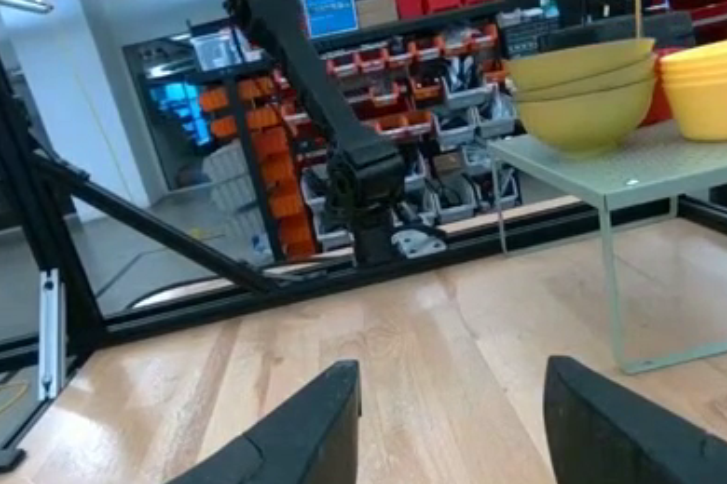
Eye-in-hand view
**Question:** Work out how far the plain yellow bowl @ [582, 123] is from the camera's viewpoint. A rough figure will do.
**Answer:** Approx. 478 mm.

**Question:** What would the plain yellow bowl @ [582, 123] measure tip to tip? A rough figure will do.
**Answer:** Approx. 91 mm.

